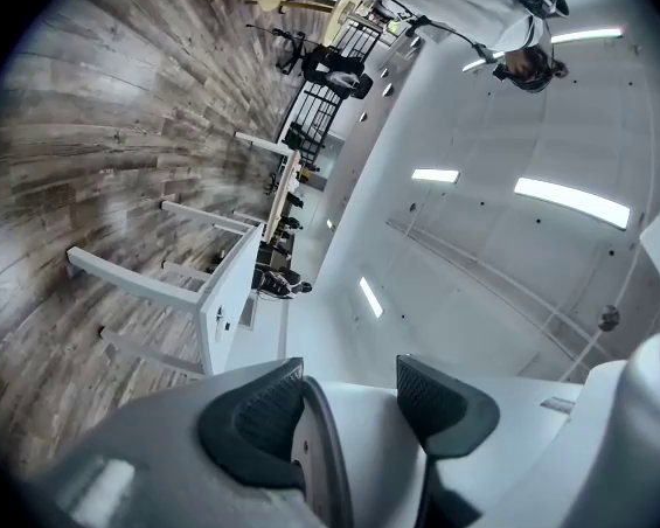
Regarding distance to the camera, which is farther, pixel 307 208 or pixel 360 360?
pixel 307 208

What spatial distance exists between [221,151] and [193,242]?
2.950 feet

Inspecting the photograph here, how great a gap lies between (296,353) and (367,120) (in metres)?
7.367

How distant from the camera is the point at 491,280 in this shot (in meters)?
1.657

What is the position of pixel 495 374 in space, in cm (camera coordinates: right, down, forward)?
(178.7, 120.6, 122.3)

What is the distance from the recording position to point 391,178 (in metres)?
3.857

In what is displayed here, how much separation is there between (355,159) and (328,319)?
17.235 ft

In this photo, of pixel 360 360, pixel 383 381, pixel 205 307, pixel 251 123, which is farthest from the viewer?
pixel 360 360

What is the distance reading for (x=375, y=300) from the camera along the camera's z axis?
292.9cm

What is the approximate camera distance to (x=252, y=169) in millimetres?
2643

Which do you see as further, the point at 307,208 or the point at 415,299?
the point at 307,208

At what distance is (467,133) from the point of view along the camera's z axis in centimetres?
247.7

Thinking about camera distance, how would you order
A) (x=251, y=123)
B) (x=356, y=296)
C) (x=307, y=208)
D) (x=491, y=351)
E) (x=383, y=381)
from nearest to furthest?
(x=491, y=351) → (x=251, y=123) → (x=383, y=381) → (x=356, y=296) → (x=307, y=208)

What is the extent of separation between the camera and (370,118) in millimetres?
5221

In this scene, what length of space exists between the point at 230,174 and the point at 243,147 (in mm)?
394

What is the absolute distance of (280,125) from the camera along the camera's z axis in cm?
299.5

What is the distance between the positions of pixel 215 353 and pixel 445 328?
2.608m

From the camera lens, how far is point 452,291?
84.94 inches

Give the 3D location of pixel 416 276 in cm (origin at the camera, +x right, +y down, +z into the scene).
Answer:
(156.5, 21.5, 295.1)

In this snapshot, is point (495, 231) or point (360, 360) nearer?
point (495, 231)

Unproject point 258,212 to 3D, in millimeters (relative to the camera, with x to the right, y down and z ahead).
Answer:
(-1820, -1325, 4305)

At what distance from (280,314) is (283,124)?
4045 millimetres

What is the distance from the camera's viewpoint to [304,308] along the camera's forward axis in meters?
4.288
